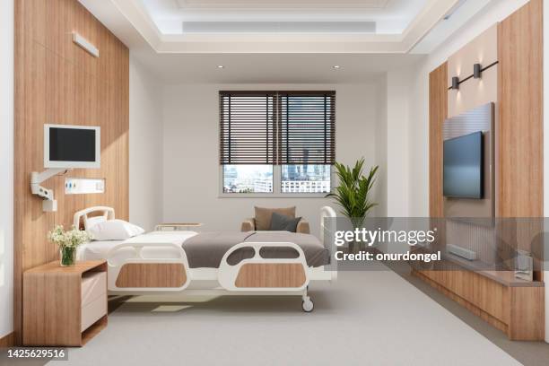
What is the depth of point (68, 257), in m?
3.537
